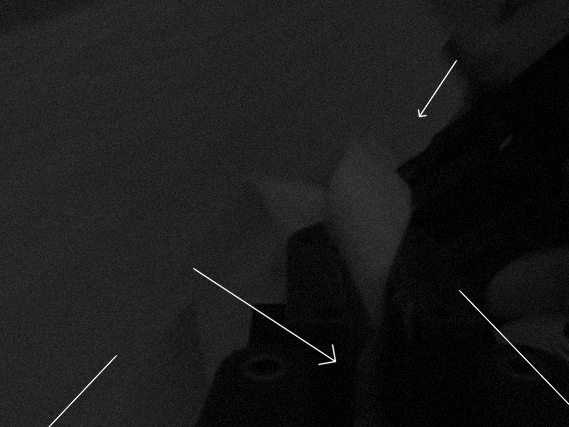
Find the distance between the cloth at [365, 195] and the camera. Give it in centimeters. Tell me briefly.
10 cm or so.

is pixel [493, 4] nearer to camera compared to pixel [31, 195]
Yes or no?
yes

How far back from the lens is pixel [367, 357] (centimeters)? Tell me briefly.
Estimated at 9 cm.

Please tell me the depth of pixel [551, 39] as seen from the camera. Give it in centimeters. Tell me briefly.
Pixel [551, 39] sits about 13 cm away.

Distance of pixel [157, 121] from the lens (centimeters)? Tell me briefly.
Maybe 26 cm.

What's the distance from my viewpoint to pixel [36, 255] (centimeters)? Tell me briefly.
Roughly 21 cm from the viewpoint.

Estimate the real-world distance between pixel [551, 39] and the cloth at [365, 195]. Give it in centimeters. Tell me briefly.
6 cm or so.

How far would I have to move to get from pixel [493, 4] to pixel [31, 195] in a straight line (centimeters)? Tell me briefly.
Just about 17 cm.

